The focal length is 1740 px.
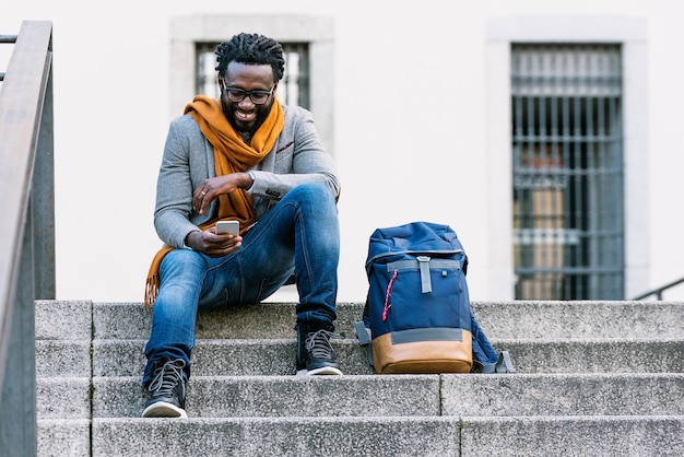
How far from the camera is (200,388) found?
219 inches

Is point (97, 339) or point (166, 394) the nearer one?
point (166, 394)

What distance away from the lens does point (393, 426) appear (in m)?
5.16

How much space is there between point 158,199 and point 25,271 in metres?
2.15

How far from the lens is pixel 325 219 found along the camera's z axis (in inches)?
230

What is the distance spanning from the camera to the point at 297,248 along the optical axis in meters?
5.88

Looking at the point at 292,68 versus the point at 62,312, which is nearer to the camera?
the point at 62,312

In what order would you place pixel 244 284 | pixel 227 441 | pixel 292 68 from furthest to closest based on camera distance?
pixel 292 68 > pixel 244 284 > pixel 227 441

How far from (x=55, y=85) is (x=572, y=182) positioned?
3781mm

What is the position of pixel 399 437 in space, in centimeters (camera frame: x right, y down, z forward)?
(17, 62, 516)

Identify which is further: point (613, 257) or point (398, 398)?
point (613, 257)

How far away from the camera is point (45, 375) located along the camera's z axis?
19.6 feet

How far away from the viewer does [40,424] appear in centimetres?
509

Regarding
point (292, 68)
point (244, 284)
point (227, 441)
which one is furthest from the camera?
point (292, 68)

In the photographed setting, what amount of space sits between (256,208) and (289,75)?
6168mm

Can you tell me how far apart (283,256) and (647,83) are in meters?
6.92

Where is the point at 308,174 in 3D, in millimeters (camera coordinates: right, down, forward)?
(-119, -193, 6199)

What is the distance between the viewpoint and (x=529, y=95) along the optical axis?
12.6 metres

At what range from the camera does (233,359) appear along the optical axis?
6.06 meters

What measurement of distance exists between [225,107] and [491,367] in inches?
52.9

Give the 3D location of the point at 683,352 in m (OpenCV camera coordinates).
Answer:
(1.23, 0.45, 6.27)

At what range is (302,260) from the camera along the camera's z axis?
5854 millimetres

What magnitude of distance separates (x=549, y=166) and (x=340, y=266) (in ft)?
6.05
